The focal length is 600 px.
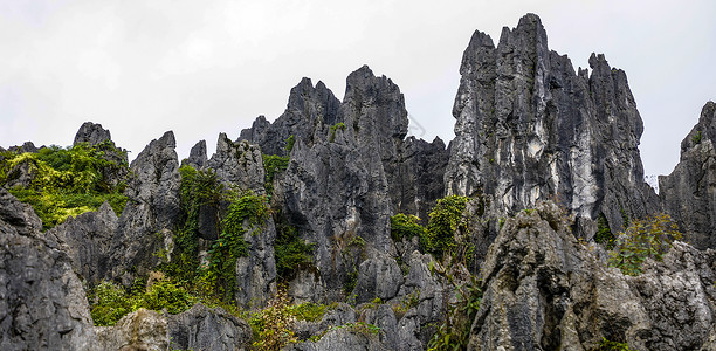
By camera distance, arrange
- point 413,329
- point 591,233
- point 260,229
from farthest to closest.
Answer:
point 591,233 → point 260,229 → point 413,329

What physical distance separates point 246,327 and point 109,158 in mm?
28709

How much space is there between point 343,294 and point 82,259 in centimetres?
1296

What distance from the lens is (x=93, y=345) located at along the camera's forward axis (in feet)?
20.0

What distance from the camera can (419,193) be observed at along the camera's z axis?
182 ft

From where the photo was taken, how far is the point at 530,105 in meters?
54.0

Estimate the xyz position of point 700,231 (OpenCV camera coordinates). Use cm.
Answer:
(2202, 358, 3891)

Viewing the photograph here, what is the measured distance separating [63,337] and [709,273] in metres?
7.87

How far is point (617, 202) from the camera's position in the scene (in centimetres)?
5362

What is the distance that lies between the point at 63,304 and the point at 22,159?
1293 inches

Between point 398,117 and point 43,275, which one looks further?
point 398,117

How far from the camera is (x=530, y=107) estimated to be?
53.9 metres

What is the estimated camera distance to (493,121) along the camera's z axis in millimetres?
54938

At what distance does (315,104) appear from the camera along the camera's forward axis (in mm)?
56969

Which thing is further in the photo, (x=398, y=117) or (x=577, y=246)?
(x=398, y=117)

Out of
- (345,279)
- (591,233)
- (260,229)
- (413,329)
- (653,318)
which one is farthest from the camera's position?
(591,233)

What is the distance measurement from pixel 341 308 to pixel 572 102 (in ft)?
134

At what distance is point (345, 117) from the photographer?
172 feet

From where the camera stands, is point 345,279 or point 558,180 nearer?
point 345,279

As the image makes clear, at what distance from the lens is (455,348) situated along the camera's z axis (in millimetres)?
7668

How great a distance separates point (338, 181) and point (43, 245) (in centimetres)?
3311

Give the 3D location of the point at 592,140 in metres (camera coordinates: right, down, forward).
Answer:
(20.57, -3.03, 53.00)

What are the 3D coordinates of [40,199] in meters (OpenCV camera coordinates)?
(-16.60, 1.25, 31.59)
